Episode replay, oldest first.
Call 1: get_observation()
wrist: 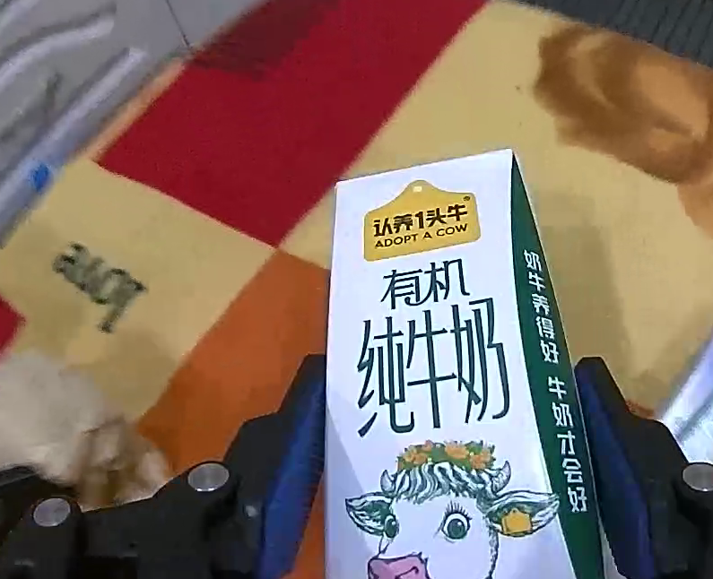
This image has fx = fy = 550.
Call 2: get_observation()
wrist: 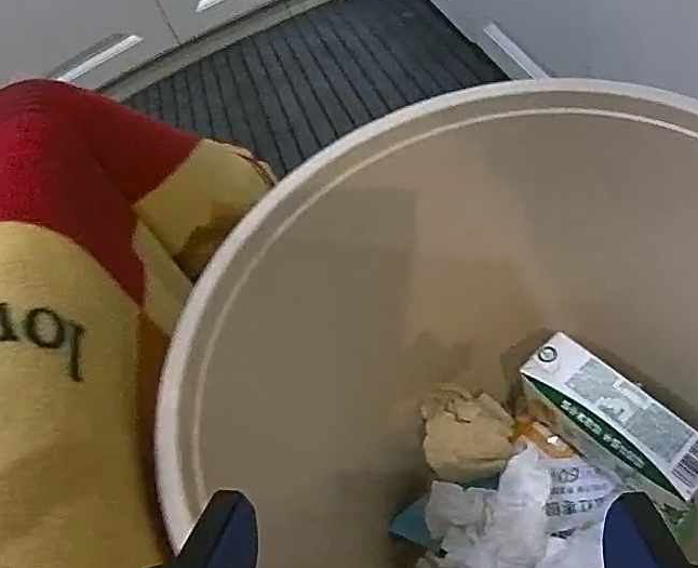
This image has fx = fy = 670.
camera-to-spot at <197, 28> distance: 52 inches
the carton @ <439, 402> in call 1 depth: 4 inches
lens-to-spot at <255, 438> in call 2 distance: 11 inches
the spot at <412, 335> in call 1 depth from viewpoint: 4 inches
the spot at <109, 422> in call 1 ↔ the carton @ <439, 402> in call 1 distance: 4 inches
